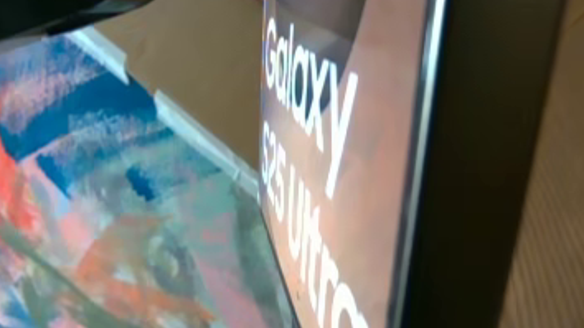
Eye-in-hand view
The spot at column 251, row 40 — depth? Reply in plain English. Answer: I'd say 0.752 m.
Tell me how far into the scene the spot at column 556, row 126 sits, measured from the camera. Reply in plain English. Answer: Close to 0.500 m.
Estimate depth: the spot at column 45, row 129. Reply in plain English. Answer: Somewhere near 0.888 m.
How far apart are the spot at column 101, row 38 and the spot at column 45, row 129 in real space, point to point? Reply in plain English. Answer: Close to 0.201 m.
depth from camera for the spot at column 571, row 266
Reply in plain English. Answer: The camera is 0.353 m from the spot at column 571, row 266.
